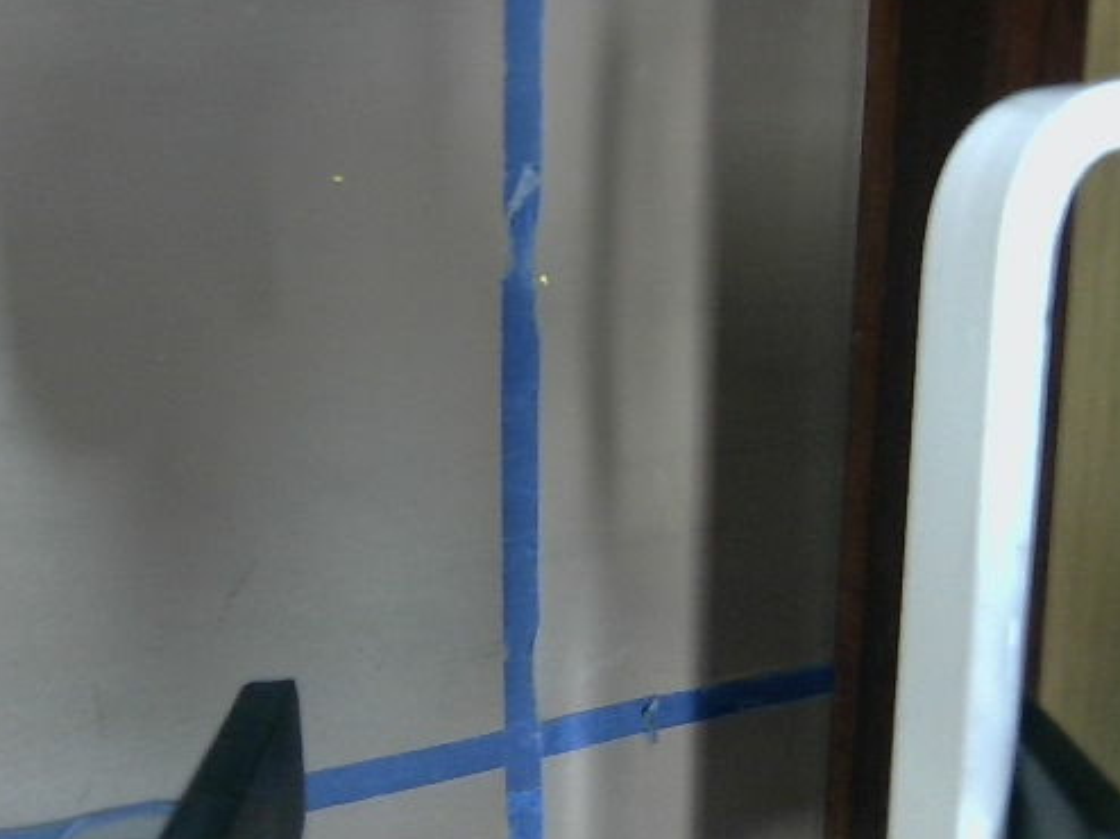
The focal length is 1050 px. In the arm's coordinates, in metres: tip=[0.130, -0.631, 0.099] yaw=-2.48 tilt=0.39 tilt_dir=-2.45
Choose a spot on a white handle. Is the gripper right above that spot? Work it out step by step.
White handle: pixel (980, 452)
Going straight down, the gripper lands at: (422, 518)
Gap right in the image ≈ 0.032 m
Gap up in the image ≈ 0.042 m
Image right, in the arm's axes = (cos(yaw), sin(yaw)) = (cos(-2.48), sin(-2.48)) = (-0.789, -0.614)
Image up, in the arm's axes = (-sin(yaw), cos(yaw)) = (0.614, -0.789)
Move = gap right × image right + gap up × image up = 0.032 × (-0.789, -0.614) + 0.042 × (0.614, -0.789) = (0.001, -0.053) m
Target = tip + move = (0.130, -0.631) + (0.001, -0.053) = (0.131, -0.684) m
Length of the move = √(0.001² + (-0.053)²) = 0.053 m
Lined up (within 0.02 m)? 0.053 ≥ 0.02, so no
